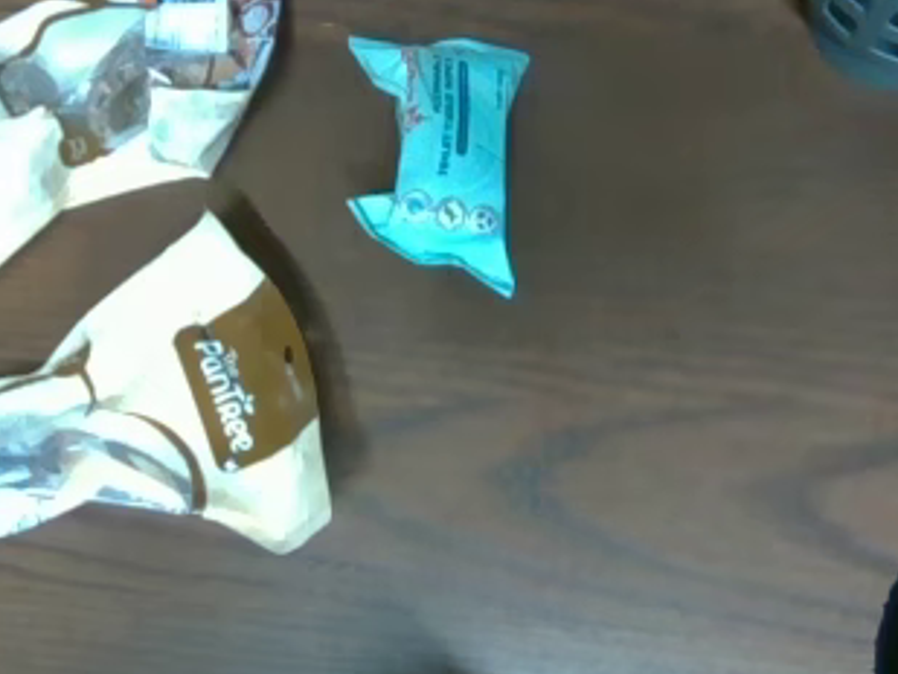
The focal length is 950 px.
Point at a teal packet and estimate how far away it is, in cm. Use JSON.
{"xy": [440, 219], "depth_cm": 40.5}
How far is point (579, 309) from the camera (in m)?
0.427
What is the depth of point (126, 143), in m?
0.467
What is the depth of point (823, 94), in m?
0.430
